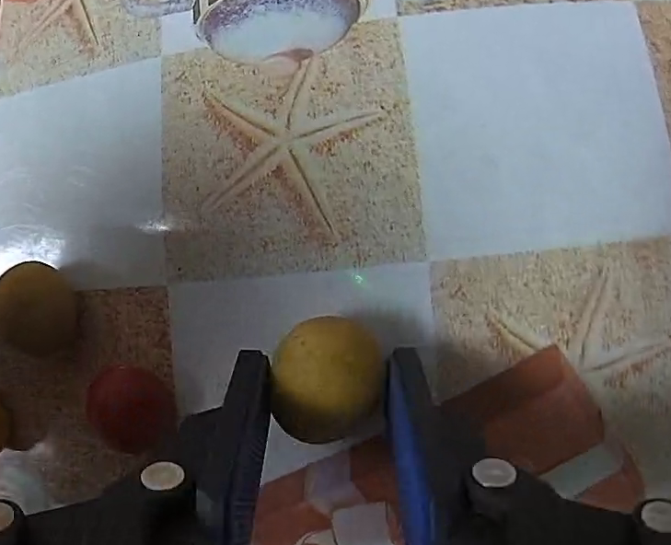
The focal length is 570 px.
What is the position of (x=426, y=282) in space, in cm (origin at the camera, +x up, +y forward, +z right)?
(-0.2, 13.1, 2.1)

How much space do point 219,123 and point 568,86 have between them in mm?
89

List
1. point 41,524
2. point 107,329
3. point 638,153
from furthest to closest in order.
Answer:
1. point 107,329
2. point 638,153
3. point 41,524

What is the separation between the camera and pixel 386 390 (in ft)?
0.394

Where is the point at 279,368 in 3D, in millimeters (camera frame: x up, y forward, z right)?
(-20, 115, -11)

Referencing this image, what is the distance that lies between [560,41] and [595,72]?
0.039 ft

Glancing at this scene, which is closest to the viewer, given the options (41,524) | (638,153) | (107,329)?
(41,524)

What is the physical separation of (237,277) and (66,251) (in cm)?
5.2

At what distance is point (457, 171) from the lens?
0.428 feet

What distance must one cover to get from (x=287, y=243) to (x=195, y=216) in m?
0.025

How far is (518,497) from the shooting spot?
7.1 cm

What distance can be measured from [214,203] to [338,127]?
3.6 cm

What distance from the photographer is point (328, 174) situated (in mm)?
135

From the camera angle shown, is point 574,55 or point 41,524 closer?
point 41,524

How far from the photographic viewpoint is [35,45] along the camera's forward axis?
15.2 centimetres

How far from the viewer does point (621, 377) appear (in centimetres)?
12.2

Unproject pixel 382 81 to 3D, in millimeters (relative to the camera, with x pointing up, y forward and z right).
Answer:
(47, 134, 12)

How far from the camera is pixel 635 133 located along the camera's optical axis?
12.3 centimetres

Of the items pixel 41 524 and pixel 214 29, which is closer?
pixel 41 524

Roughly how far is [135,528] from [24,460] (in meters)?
0.110

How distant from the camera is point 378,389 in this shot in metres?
0.116

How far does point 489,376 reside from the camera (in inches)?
5.02
